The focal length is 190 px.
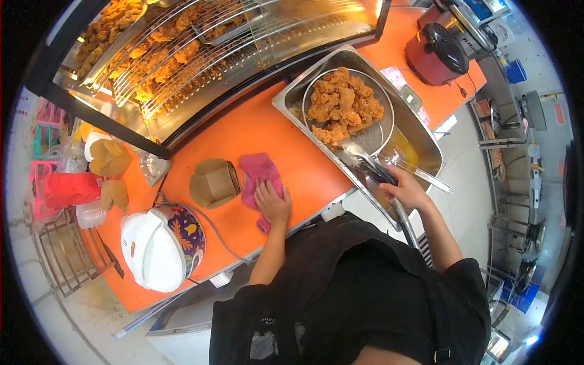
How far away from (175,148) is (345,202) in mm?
1238

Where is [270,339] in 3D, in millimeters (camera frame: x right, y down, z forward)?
(-29, 199, 183)

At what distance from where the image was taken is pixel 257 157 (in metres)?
0.57

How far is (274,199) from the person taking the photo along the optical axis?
558mm

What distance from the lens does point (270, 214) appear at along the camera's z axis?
56.2 centimetres

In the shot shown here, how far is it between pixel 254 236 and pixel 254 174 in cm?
21.2

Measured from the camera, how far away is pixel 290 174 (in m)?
0.64

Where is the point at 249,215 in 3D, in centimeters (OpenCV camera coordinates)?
(-14.2, 9.3, 60.7)

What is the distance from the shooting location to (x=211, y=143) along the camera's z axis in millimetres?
630

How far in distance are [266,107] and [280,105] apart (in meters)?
0.16

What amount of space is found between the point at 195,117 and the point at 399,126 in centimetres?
65.5

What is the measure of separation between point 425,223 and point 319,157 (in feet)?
1.31

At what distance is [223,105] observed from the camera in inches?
17.85

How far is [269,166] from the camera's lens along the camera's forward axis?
58.6cm

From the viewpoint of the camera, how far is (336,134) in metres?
0.50

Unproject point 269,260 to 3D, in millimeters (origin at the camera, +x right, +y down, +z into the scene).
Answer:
(-55, 178, 433)

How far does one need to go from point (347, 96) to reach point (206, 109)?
392 millimetres

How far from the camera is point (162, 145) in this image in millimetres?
443
